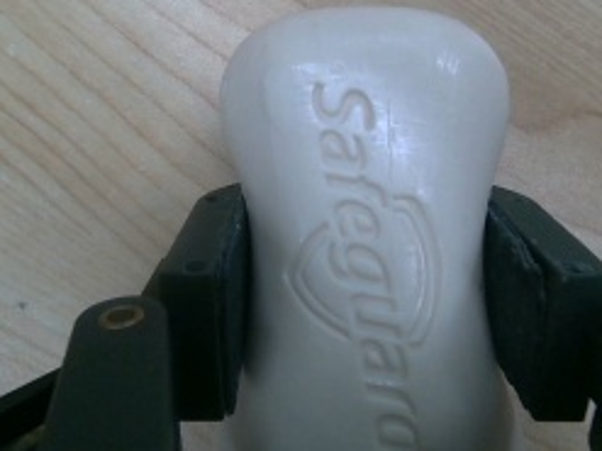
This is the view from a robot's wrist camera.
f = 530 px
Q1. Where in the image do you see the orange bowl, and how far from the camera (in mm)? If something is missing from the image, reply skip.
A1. skip

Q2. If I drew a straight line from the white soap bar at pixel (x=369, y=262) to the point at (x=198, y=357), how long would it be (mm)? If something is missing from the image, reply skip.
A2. 28 mm.

